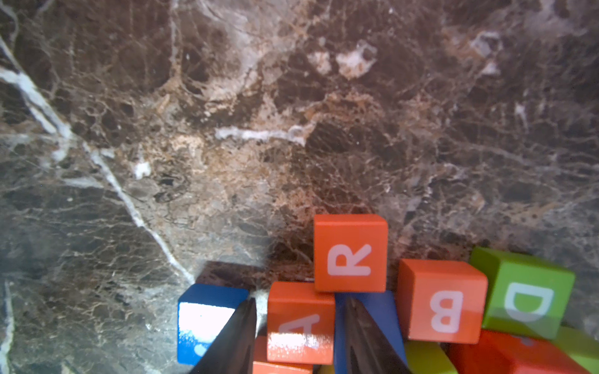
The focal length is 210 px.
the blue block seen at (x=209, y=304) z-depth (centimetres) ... 9.4
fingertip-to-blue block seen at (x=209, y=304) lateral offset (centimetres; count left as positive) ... +4.0
